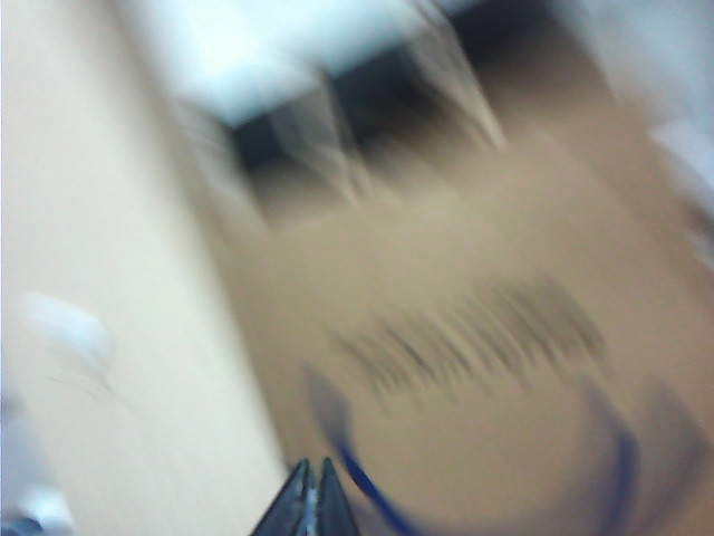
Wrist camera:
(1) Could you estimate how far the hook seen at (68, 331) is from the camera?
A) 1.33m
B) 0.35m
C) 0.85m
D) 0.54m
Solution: B) 0.35m
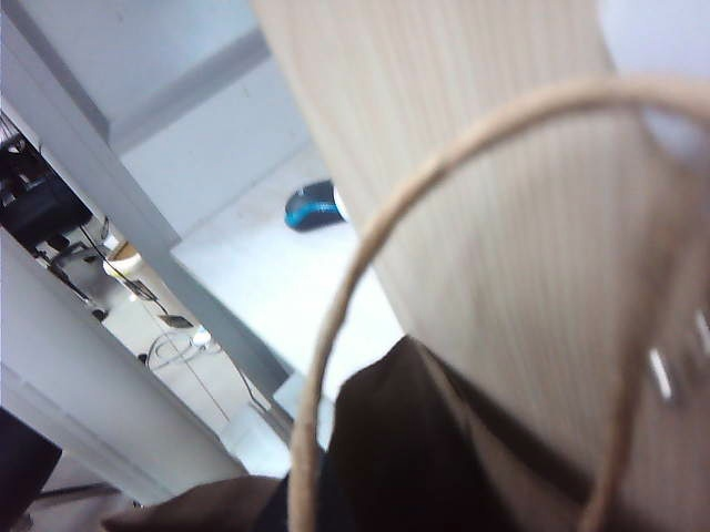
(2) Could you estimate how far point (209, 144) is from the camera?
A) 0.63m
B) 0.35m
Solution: A) 0.63m
